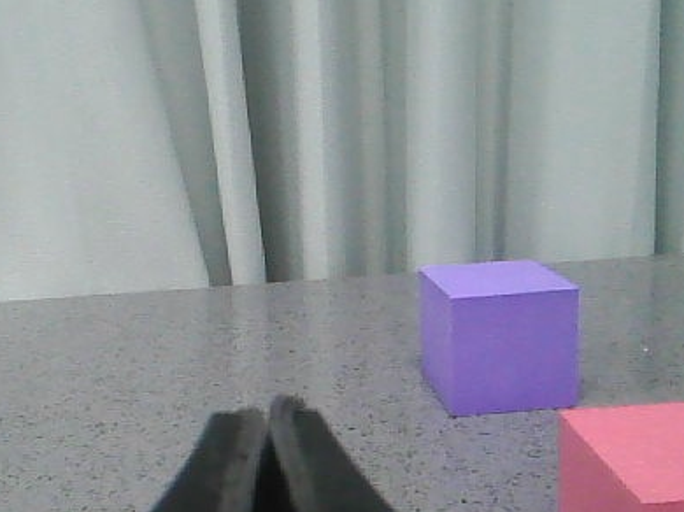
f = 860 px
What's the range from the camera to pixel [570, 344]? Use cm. Pixel [570, 344] sits 42.1 cm from the camera.
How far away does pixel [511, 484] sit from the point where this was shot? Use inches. Along the camera's viewing axis, pixel [511, 484] is 14.0 in out.
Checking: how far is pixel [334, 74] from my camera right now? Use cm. The range from the camera to pixel [334, 74] is 65.2 cm.
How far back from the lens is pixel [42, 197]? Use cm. From the lens, pixel [42, 197] is about 64.1 cm away.
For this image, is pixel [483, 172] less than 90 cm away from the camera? Yes.
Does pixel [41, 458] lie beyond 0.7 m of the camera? No.
